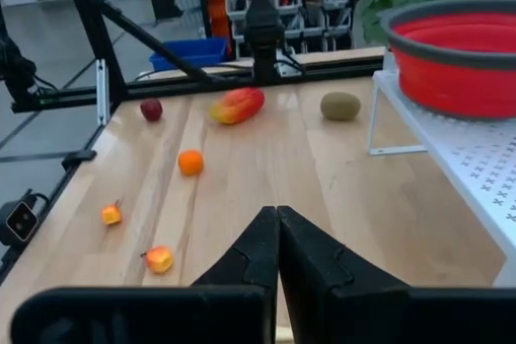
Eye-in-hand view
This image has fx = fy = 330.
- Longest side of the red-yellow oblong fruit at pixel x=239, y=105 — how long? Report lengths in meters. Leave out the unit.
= 0.117
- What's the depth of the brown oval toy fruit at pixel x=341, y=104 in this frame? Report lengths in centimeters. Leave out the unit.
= 59.9
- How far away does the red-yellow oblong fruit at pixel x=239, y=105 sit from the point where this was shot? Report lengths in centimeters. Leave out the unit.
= 63.8
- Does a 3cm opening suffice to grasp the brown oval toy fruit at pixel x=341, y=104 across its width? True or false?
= False
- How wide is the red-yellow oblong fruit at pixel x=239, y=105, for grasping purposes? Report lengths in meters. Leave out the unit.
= 0.065
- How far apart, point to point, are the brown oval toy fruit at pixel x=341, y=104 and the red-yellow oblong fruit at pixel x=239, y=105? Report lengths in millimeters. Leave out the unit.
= 190
